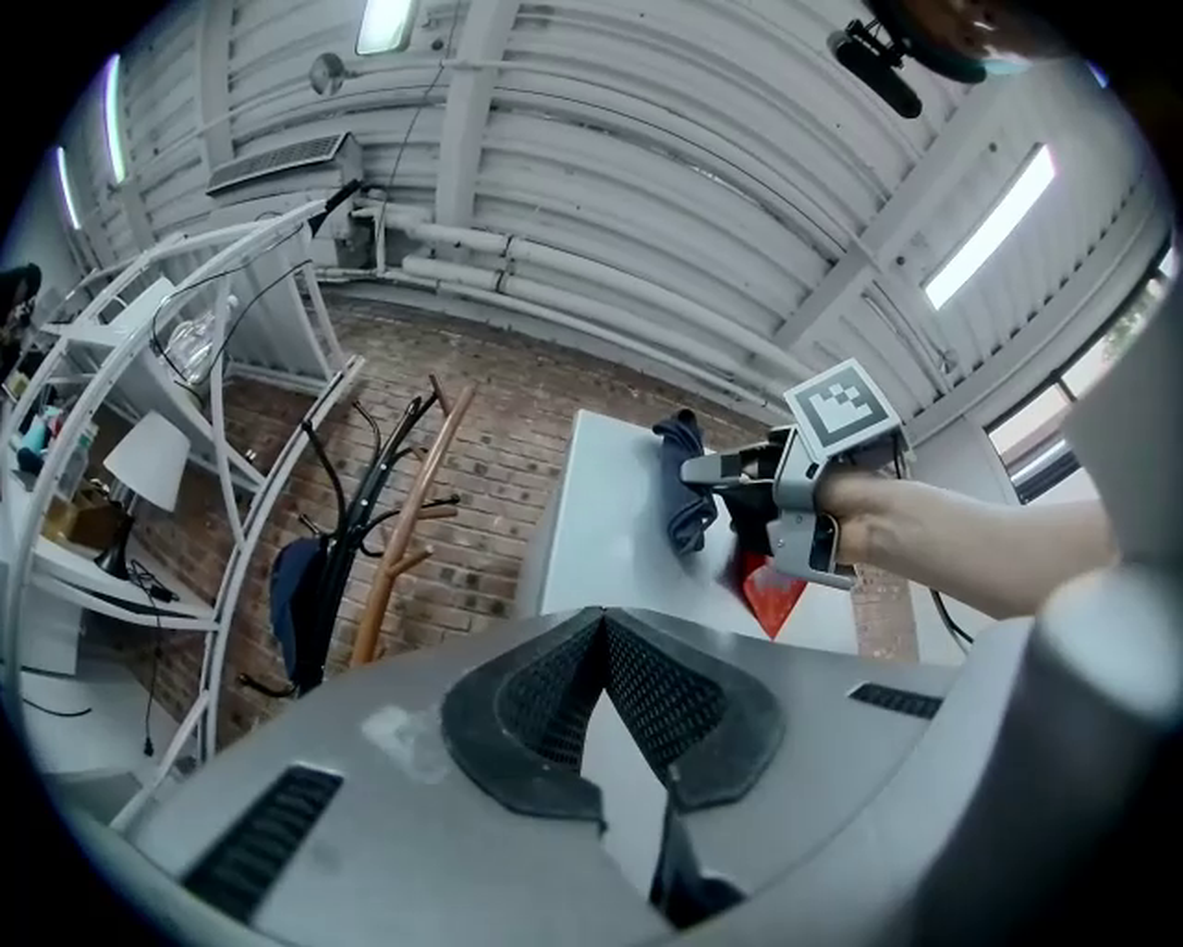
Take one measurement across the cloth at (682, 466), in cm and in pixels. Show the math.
Real span: about 13.9 cm
Edges: (674, 416), (696, 549)
Span in the image = sqrt((696 - 674)^2 + (549 - 416)^2) = 135 px
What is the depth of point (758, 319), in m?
1.43
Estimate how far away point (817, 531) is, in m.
0.17
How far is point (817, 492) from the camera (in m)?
0.16
